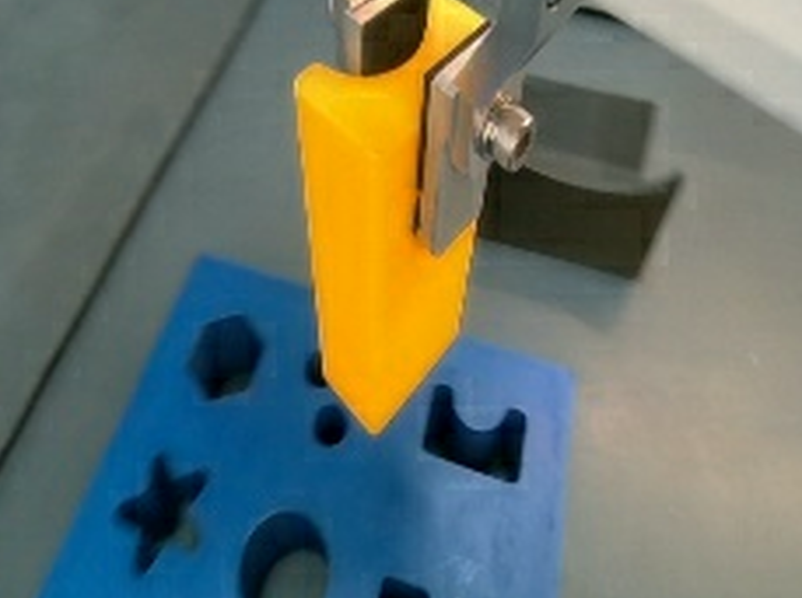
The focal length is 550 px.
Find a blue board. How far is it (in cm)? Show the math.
Pixel: (432, 540)
Opposite edges: (87, 499), (562, 537)
Size in the image = sqrt((562 - 87)^2 + (537 - 499)^2) = 477 px
True size: about 23.3 cm
Depth = focal length * true size / size in the image = 550 * 23.3 / 477 = 26.9 cm
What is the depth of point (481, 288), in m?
0.39
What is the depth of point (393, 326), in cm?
16.5
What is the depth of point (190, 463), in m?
0.28
